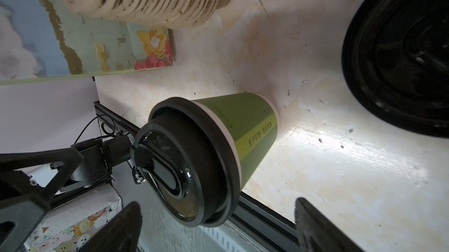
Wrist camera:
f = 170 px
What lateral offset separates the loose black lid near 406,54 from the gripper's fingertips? 11.5 centimetres to the right
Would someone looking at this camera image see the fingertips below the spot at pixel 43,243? No
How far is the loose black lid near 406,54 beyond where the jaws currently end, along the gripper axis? 4.7 centimetres
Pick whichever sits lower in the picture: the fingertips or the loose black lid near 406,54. The fingertips
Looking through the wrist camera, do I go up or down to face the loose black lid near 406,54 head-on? Up
